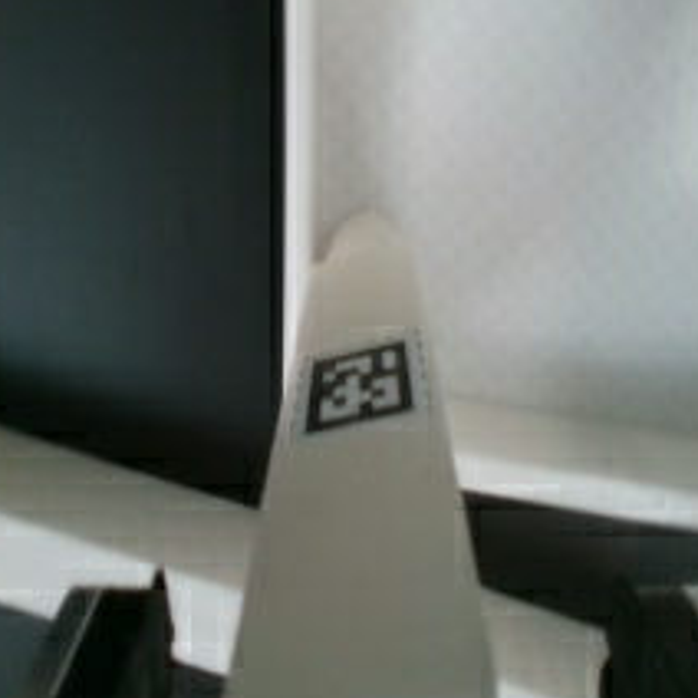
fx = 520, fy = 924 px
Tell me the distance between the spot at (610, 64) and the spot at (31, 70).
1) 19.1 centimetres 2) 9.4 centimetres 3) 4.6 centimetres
1
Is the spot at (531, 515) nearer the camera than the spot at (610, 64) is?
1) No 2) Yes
1
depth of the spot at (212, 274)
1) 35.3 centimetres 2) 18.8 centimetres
2
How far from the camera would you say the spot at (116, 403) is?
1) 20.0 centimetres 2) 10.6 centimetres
1
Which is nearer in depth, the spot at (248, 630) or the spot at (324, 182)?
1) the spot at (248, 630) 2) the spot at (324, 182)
1
